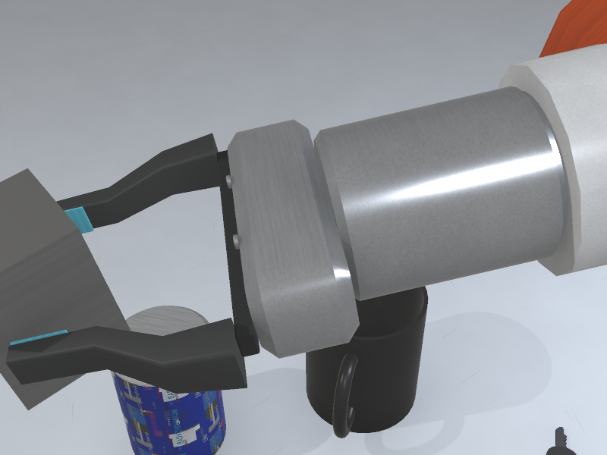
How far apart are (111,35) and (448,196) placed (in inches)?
40.93

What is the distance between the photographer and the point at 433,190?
9.08 inches

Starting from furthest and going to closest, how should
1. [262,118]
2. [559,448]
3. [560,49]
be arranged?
[262,118] → [559,448] → [560,49]

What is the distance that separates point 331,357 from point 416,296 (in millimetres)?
85

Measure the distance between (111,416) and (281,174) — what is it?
39.4 centimetres

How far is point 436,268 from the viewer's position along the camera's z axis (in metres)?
0.243

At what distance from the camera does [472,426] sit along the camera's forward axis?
56.7 cm

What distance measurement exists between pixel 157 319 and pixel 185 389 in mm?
297

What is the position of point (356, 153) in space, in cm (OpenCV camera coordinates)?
(1.8, -2.4, 23.7)

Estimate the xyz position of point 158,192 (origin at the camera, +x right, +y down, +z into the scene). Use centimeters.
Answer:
(-6.0, -1.5, 29.6)

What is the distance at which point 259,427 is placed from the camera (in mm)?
569

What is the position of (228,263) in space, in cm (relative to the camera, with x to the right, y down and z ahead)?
(-2.6, 1.2, 24.6)

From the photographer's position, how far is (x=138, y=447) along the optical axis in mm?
526

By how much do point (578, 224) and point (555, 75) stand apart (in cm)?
5.0

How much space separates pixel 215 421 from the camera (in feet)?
1.733

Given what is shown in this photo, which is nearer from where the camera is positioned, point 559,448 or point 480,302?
point 559,448

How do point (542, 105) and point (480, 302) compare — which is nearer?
point (542, 105)

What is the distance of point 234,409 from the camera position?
58.2 cm

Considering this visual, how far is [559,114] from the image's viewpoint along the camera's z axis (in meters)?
0.227

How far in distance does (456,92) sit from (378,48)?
17.5cm

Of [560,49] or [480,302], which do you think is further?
[480,302]

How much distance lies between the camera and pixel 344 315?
224 millimetres

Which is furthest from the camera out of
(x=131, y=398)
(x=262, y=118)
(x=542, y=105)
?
(x=262, y=118)
